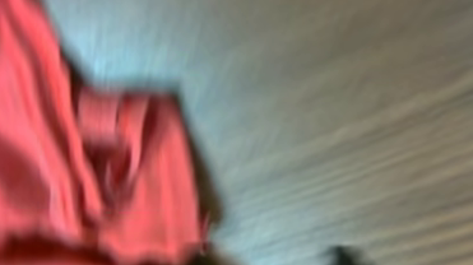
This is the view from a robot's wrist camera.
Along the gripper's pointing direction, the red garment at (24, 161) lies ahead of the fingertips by 11.8 cm.
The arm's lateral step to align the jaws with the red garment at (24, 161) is 13.8 cm left.
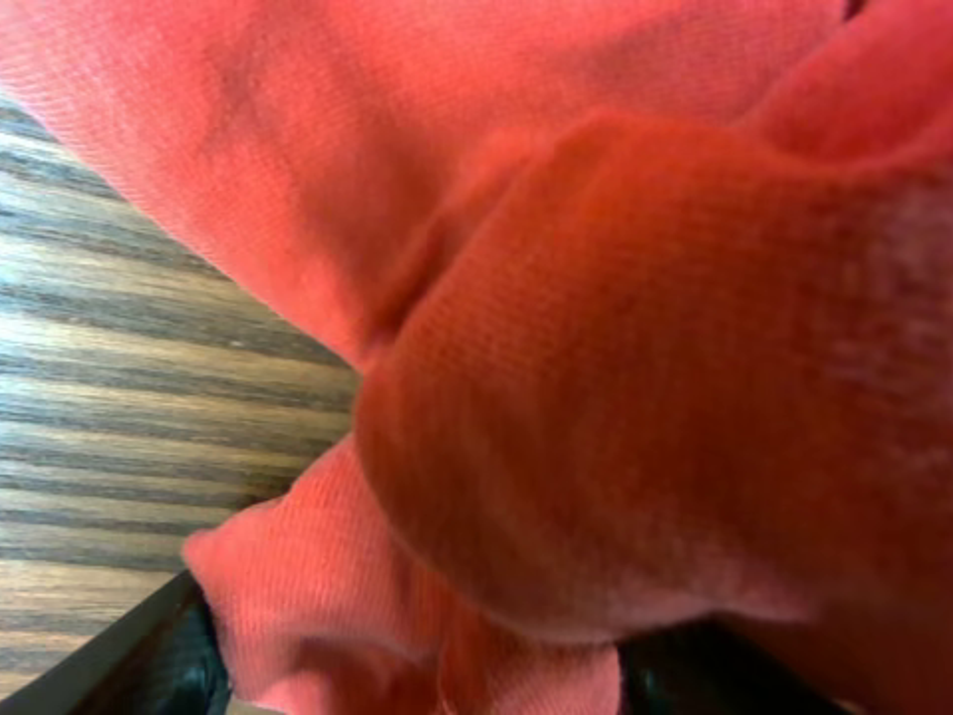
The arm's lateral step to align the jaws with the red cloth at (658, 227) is 2.1 cm right.
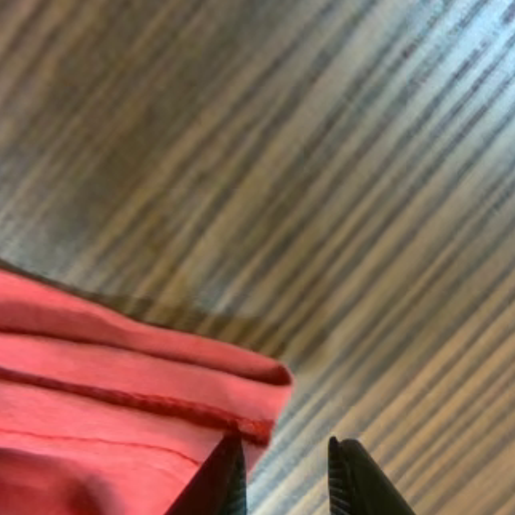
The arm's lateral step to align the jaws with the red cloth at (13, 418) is 4.8 cm left.
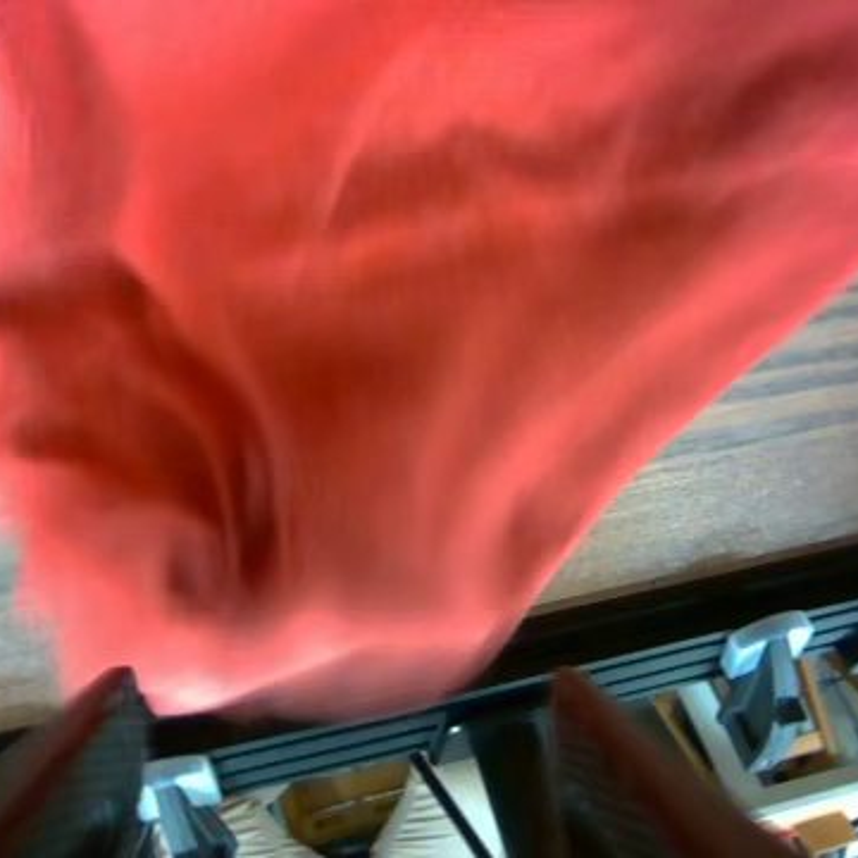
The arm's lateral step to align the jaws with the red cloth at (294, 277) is 0.8 cm left.
